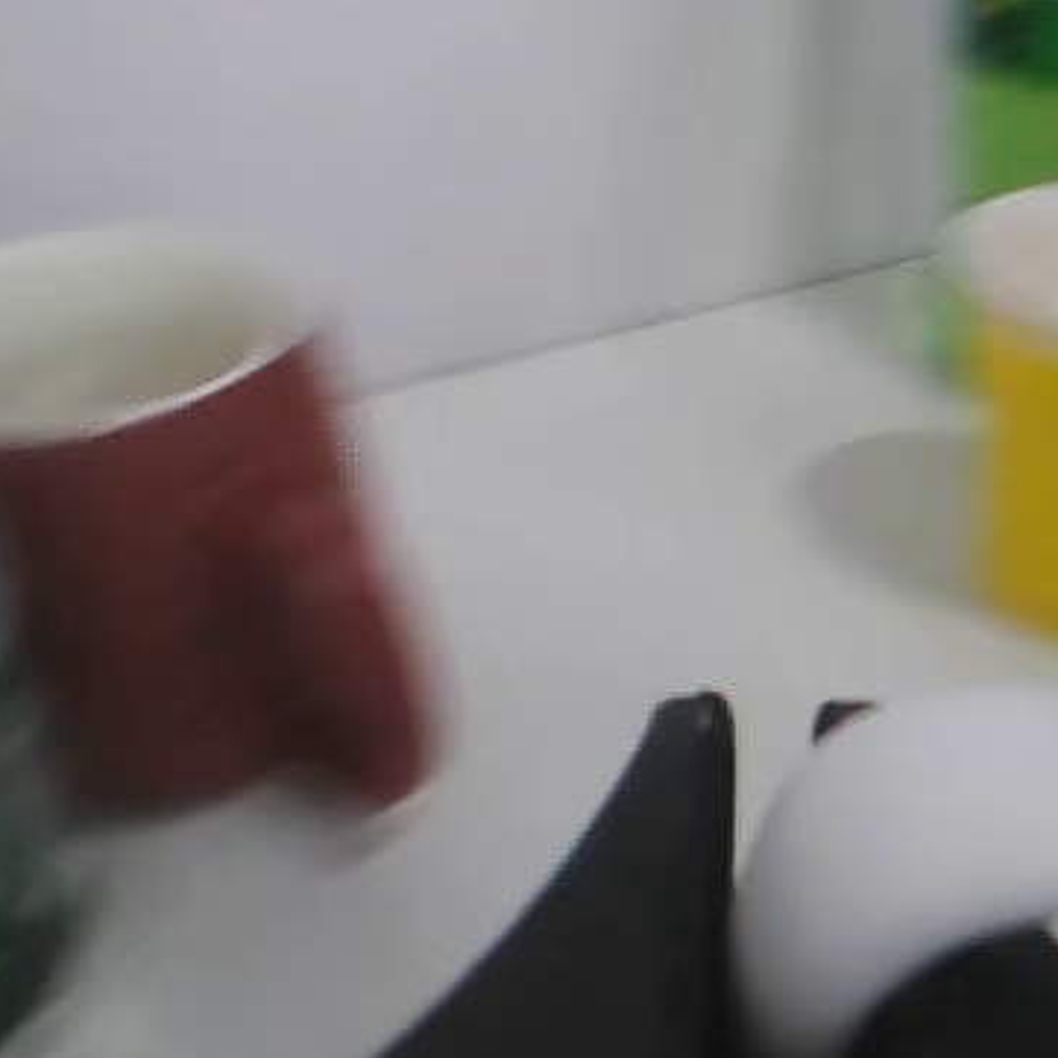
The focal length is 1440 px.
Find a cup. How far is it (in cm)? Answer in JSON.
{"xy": [127, 379], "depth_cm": 28.5}
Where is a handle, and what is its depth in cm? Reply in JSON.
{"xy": [953, 819], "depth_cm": 7.6}
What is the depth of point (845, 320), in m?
0.440
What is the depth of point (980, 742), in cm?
7.9
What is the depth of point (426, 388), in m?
0.398
